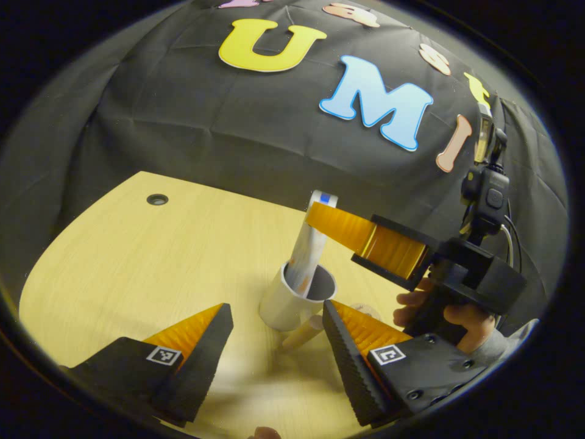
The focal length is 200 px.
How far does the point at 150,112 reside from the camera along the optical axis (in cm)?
41.8

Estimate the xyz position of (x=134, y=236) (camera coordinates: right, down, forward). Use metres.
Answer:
(-0.317, 0.038, 0.299)

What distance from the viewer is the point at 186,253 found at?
1.077ft

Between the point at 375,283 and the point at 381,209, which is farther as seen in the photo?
the point at 381,209

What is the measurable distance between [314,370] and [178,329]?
25.7 centimetres

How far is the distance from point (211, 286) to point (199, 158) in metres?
0.46

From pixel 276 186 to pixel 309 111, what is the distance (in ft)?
0.99

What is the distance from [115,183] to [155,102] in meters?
0.38

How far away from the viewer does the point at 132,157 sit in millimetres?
481

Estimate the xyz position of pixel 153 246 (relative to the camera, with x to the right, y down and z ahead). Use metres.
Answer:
(-0.266, 0.057, 0.305)

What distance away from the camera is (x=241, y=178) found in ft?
1.97

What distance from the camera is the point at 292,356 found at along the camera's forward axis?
232 mm

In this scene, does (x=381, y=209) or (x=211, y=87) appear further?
(x=381, y=209)

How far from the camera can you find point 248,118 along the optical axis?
50.4 centimetres

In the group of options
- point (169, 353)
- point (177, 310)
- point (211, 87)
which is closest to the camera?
point (169, 353)

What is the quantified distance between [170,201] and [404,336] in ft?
1.82

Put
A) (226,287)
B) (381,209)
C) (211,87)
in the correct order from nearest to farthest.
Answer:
1. (226,287)
2. (211,87)
3. (381,209)

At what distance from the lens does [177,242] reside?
0.34 m

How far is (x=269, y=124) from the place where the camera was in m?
0.52

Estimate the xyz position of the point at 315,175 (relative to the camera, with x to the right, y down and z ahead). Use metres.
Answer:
(0.079, -0.163, 0.627)

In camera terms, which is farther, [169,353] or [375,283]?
[375,283]

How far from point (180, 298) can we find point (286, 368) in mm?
208

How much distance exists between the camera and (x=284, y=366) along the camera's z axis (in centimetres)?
21.2
